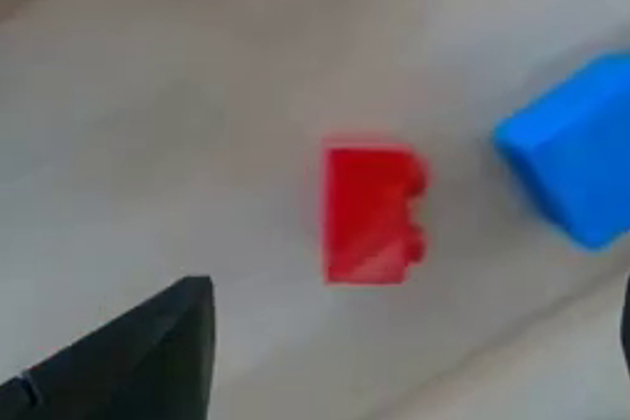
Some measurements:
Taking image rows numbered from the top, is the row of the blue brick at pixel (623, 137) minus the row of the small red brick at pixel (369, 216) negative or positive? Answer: Negative.
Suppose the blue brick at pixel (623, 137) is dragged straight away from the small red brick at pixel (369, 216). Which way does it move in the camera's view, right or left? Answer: Right.
